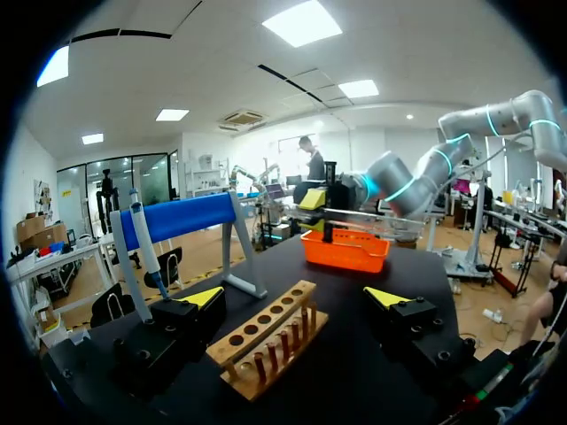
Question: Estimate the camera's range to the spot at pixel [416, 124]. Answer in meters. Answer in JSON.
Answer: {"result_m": 3.587}

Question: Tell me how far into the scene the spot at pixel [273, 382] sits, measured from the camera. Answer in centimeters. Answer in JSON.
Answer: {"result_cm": 20.9}

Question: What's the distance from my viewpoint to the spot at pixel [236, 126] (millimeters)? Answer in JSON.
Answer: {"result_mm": 4354}

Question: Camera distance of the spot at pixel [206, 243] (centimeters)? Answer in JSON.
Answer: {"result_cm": 321.1}

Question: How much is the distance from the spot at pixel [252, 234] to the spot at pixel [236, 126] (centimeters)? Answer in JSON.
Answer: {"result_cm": 303.3}

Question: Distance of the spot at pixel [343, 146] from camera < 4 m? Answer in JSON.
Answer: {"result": false}

